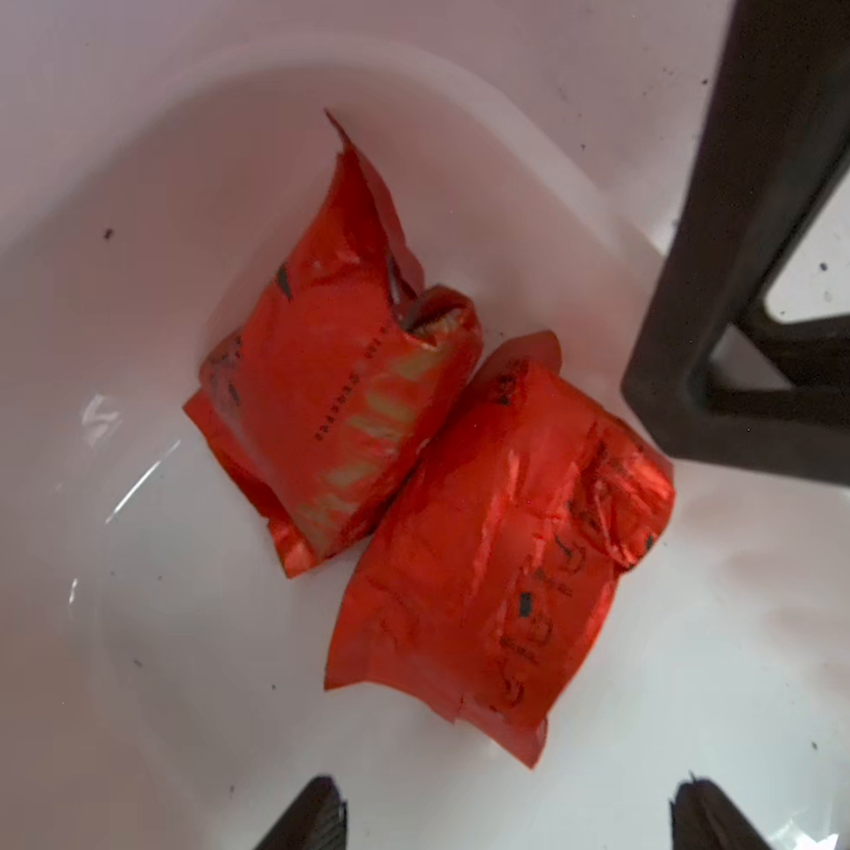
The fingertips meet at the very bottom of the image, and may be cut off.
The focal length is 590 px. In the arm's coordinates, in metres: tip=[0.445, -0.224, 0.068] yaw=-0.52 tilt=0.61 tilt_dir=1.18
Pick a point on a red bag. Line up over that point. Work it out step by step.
Red bag: at (534, 503)
Going straight down, the gripper lands at: (512, 768)
Gap right in the image ≈ 0.005 m
Gap up in the image ≈ 0.047 m
Image right, in the arm's axes = (cos(yaw), sin(yaw)) = (cos(-0.52), sin(-0.52)) = (0.868, -0.497)
Image up, in the arm's axes = (-sin(yaw), cos(yaw)) = (0.497, 0.868)
Move = gap right * image right + gap up * image up = 0.005 * (0.868, -0.497) + 0.047 * (0.497, 0.868) = (0.028, 0.038) m
New position = tip + move = (0.445, -0.224) + (0.028, 0.038) = (0.473, -0.186) m
Distance to move = sqrt(0.028^2 + 0.038^2) = 0.047 m
Lined up already (within 0.02 m)? 0.047 >= 0.02, so no
